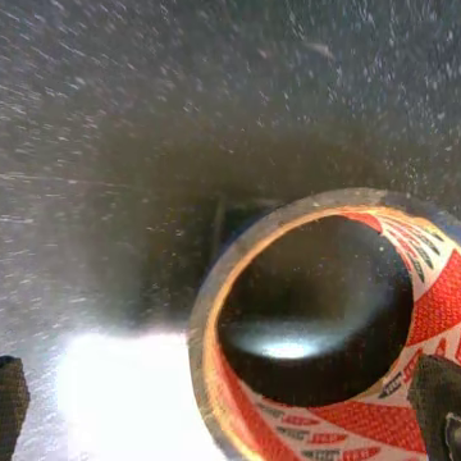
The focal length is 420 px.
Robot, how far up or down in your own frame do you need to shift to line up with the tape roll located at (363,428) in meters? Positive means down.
0.05
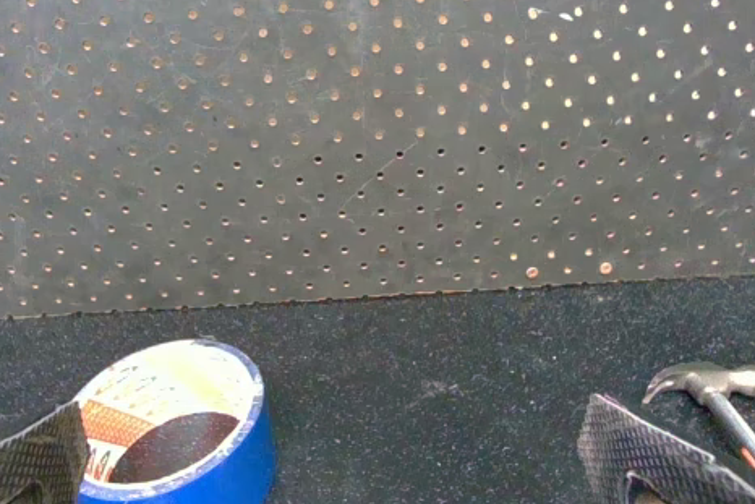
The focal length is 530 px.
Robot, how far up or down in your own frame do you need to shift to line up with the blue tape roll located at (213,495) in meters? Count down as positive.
0.12
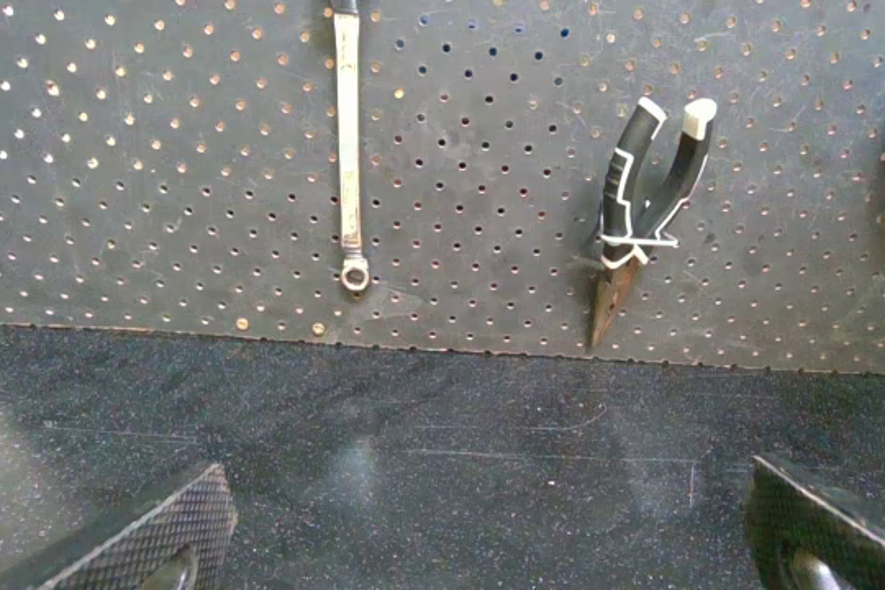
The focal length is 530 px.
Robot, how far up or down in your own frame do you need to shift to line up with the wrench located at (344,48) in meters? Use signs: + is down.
-0.07
